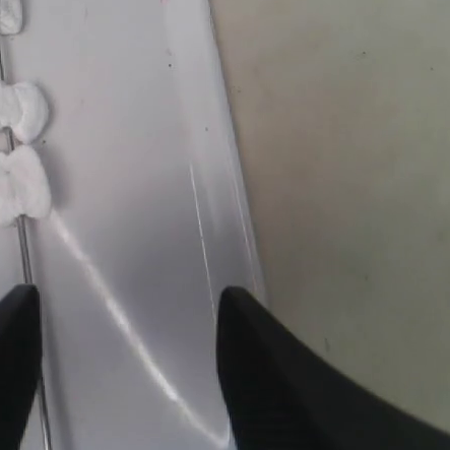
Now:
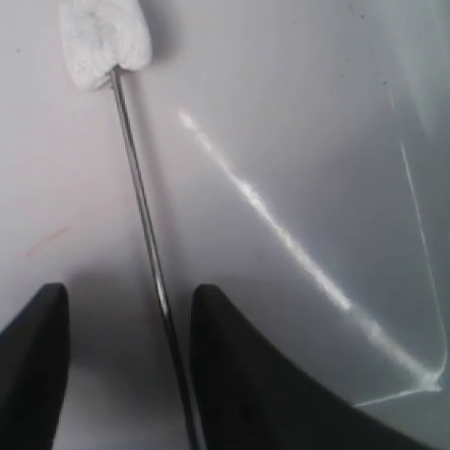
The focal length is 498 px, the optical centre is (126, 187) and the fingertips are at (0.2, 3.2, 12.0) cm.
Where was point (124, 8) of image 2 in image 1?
[33, 174]
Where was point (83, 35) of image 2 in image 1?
out of view
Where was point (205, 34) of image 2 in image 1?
[88, 188]
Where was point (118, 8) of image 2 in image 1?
[29, 173]
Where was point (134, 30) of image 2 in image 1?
[39, 191]
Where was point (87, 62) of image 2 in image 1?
[1, 209]
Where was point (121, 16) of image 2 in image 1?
[30, 179]
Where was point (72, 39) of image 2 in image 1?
out of view
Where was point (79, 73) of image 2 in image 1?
out of view
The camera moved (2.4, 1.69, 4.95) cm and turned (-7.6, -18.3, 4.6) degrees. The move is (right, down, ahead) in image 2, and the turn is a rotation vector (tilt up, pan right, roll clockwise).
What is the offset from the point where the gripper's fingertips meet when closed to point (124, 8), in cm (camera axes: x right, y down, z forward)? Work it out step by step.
Match in image 1: (33, 174)
Lens distortion: small
With the camera's turn undone = (33, 174) rotated by (7.6, 18.3, -4.6) degrees = (190, 108)
Shift in y = 108 - 8 = 100 px
Pixels from centre = 108 - 187 = -79 px
Depth = (focal length * move down - pixels from centre * move ahead) / shift = (498 * 1.69 - (-79) * 4.95) / 100 = (841.62 - (-391.05)) / 100 = 1232.67 / 100 = 12.3 cm
Right of the camera = (x - centre x) * depth / focal length = (124 - 126) * 12.3 / 498 = 0.0 cm
Down from the camera = (y - centre y) * depth / focal length = (8 - 187) * 12.3 / 498 = -4.4 cm
Offset = (right, down, depth) - fingertips = (0.0, -4.4, 12.3) - (0.2, 3.2, 12.0) = (-0.2, -7.6, 0.3) cm
Between the fingers? no
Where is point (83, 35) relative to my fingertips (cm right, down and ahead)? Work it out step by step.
Match in image 1: out of view, so can't triangulate
Depth ~ 13.3 cm
Right of the camera = (x - centre x) * depth / focal length = (83 - 126) * 13.3 / 498 = -1.1 cm
Down from the camera = (y - centre y) * depth / focal length = (35 - 187) * 13.3 / 498 = -4.1 cm
Offset = (right, down, depth) - fingertips = (-1.1, -4.1, 13.3) - (0.2, 3.2, 12.0) = (-1.3, -7.3, 1.3) cm
Between the fingers? no
